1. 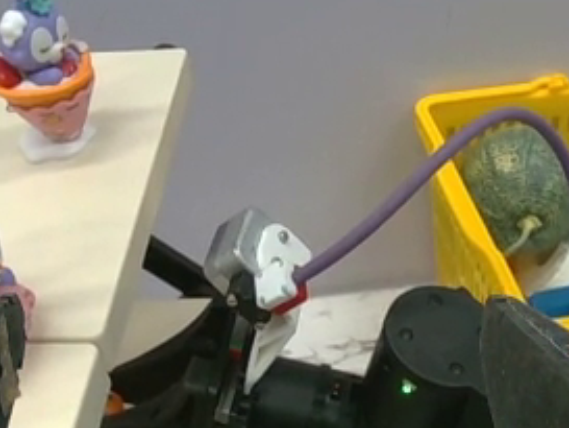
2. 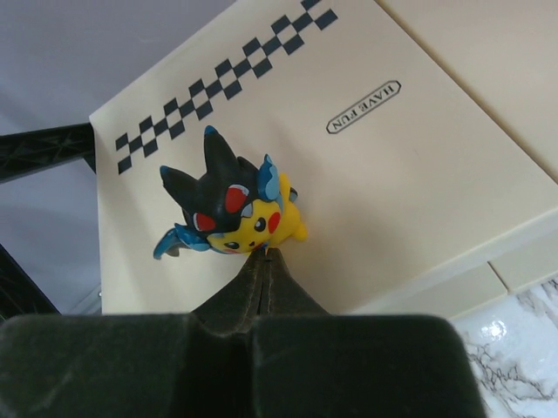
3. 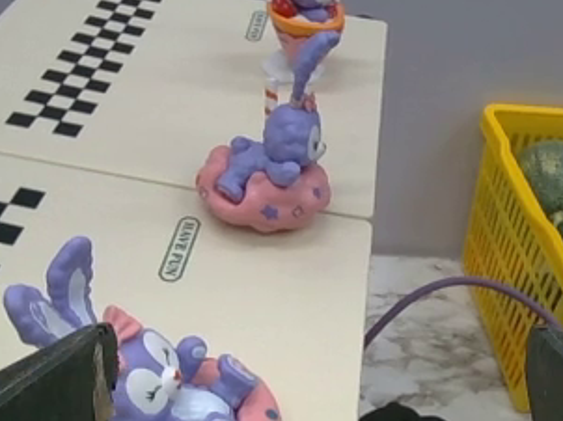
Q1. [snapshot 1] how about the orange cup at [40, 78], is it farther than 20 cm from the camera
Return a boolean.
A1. true

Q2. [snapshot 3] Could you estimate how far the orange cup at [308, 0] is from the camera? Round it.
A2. approximately 43 cm

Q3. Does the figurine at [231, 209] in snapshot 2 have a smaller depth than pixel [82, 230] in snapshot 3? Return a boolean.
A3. true

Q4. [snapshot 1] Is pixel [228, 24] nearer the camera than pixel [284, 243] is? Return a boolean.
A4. false

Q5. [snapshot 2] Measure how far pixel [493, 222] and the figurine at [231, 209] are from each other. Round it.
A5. approximately 10 cm

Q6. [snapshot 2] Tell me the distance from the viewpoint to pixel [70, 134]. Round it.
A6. approximately 26 cm

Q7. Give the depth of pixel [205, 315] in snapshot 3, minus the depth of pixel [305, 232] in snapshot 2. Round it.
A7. 15 cm

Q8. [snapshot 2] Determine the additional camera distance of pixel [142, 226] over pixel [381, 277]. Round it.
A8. approximately 8 cm

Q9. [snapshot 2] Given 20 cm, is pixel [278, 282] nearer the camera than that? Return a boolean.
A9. true

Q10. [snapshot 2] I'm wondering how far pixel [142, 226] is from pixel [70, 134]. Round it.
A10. approximately 12 cm

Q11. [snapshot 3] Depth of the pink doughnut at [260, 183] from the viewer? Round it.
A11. approximately 34 cm

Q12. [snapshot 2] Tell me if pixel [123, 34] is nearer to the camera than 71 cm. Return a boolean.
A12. true

